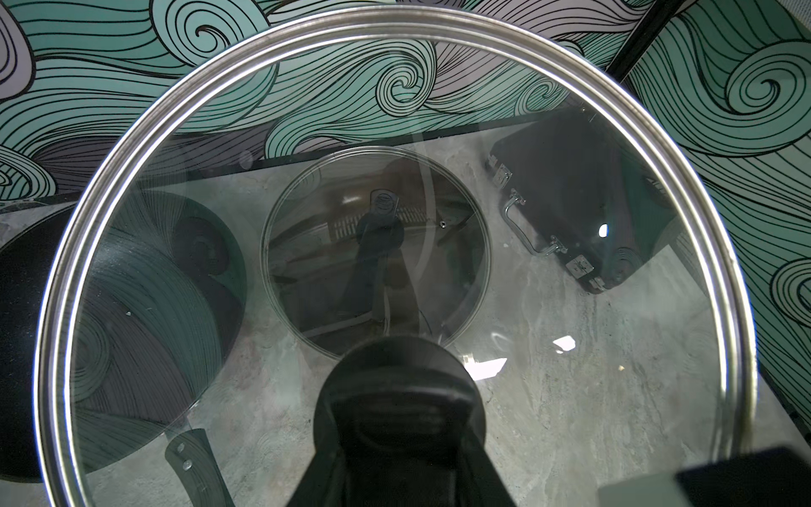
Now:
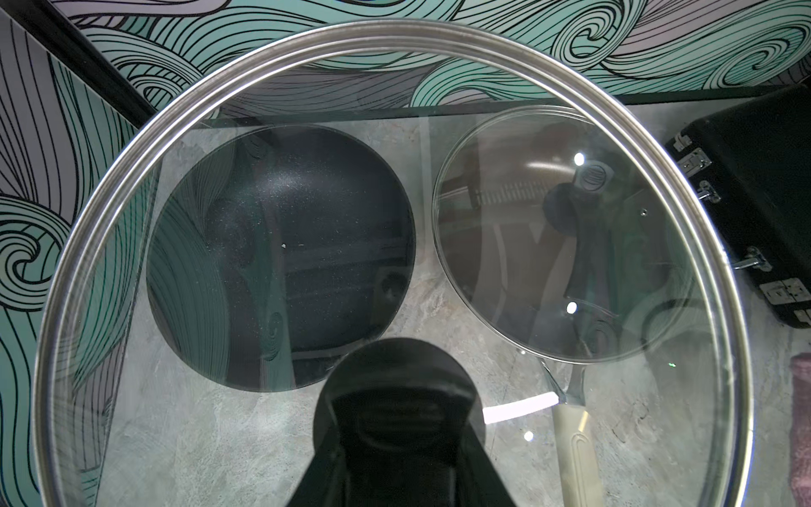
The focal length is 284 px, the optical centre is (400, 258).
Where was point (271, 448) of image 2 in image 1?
out of view
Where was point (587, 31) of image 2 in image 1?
[399, 82]
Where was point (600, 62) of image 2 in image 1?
[422, 104]
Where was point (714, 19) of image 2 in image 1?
[494, 66]
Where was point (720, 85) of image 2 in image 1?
[526, 112]
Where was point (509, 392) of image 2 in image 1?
hidden
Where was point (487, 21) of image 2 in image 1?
[305, 83]
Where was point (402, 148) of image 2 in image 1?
[255, 197]
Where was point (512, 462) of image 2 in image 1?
hidden
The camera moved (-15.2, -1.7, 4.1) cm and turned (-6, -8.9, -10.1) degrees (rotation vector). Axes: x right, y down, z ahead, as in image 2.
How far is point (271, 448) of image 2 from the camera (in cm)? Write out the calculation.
Match in image 1: out of view, so can't triangulate
Estimated depth ≈ 35.1 cm
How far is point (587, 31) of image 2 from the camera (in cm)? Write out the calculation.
Match in image 1: (399, 82)
Lens distortion: small, but non-square pixels can throw off triangulation
Estimated depth ≈ 43.4 cm
